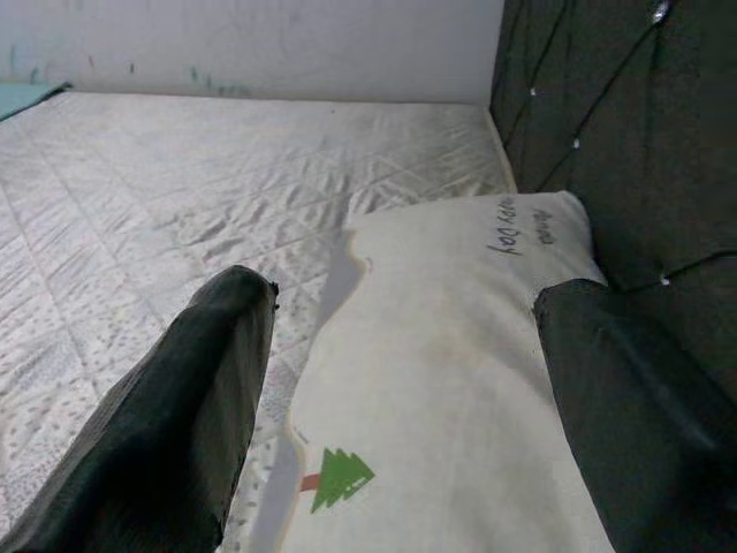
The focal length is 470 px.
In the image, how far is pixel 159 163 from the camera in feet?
3.213

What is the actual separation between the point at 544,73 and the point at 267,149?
57.6cm

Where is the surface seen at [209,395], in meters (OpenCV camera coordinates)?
(-0.022, 0.017, 0.064)

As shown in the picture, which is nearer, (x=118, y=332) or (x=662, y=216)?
(x=662, y=216)

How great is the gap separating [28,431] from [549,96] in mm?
802

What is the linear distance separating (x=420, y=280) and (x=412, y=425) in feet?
0.478

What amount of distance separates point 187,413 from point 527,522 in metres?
0.254

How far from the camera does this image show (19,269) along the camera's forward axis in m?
0.695

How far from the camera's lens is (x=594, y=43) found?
56.5 centimetres

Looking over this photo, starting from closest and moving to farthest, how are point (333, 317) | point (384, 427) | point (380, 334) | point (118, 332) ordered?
point (384, 427) < point (380, 334) < point (333, 317) < point (118, 332)

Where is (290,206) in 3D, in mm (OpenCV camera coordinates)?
(-141, -115, 841)

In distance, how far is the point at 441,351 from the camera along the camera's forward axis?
0.353 m

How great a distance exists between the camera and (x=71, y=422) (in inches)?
19.22

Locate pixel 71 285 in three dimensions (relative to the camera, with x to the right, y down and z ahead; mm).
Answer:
(-423, 19, 665)

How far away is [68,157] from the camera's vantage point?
3.302 ft

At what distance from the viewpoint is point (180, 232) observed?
2.543 feet

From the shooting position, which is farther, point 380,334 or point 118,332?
point 118,332

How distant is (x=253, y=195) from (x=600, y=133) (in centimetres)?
58.5

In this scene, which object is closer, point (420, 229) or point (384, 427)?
point (384, 427)

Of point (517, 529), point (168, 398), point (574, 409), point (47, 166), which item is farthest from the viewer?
point (47, 166)

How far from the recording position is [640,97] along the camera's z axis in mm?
454

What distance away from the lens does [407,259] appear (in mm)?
454

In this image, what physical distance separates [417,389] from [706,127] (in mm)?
295
